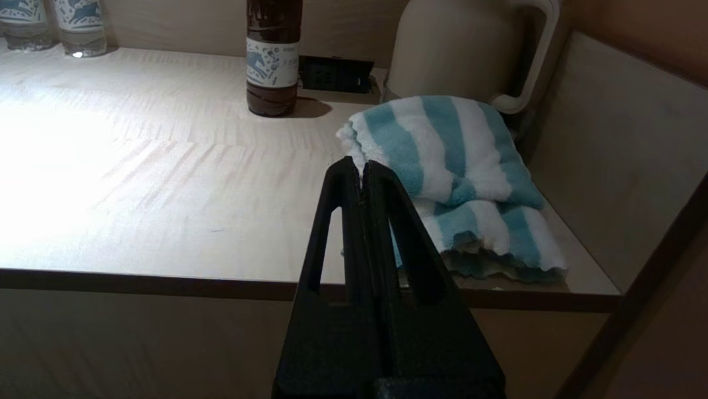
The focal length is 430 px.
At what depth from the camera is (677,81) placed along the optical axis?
29.6 cm

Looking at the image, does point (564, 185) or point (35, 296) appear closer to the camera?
point (35, 296)

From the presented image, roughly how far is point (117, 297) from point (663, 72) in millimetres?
416

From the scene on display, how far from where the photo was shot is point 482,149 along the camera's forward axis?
0.383m

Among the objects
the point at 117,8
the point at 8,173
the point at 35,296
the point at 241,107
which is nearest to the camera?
the point at 35,296

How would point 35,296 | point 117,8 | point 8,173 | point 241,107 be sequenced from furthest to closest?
1. point 117,8
2. point 241,107
3. point 8,173
4. point 35,296

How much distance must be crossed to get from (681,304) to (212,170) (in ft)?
1.301

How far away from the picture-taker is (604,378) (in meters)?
0.380

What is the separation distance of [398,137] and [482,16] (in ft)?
0.521

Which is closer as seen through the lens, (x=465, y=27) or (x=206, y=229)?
(x=206, y=229)

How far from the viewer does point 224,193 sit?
0.378 metres

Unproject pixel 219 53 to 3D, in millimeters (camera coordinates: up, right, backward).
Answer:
(246, -228, -700)

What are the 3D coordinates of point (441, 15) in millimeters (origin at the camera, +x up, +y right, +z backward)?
(186, 88, -433)

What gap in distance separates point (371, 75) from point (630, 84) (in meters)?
0.420

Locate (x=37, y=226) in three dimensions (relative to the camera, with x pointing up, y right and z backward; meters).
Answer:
(-0.021, -0.244, -0.312)

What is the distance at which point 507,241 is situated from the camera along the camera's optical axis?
1.048ft

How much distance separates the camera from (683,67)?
31.6cm

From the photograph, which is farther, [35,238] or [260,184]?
[260,184]

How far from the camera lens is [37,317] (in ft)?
0.979

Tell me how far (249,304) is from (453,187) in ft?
0.602

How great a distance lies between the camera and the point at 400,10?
27.19 inches

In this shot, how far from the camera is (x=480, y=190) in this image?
34.7cm

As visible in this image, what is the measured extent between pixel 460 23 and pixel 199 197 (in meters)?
0.304
